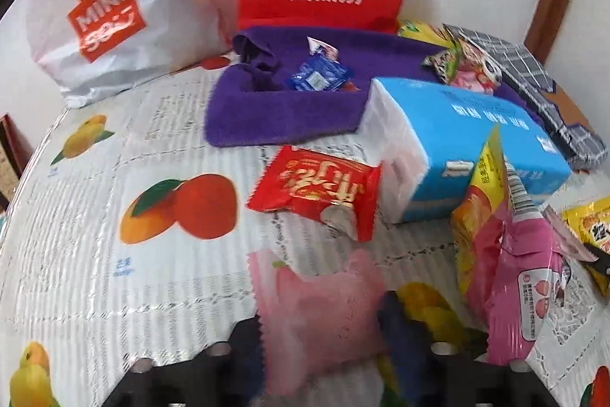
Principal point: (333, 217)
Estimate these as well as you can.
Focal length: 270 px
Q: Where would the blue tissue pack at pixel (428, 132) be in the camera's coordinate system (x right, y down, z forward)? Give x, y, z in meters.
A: (0.051, -0.049, 0.126)
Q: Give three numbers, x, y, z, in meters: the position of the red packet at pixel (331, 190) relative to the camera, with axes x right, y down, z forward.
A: (0.001, -0.020, 0.144)
